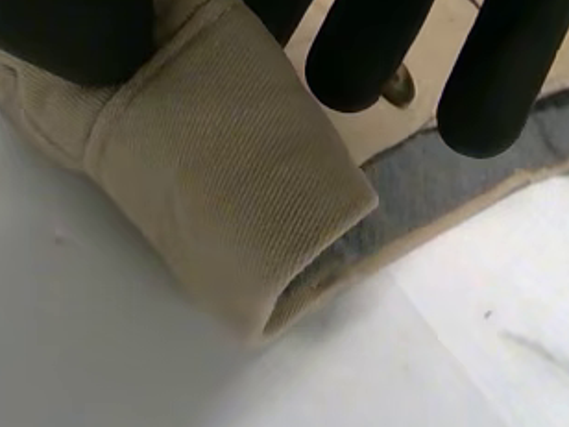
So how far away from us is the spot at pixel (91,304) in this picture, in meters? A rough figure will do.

0.15m

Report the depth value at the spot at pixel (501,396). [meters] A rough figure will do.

0.18m

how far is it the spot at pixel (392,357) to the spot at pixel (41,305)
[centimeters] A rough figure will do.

8cm

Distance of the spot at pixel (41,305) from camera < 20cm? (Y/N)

Y

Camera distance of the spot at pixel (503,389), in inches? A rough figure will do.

7in

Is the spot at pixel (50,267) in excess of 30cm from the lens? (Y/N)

N

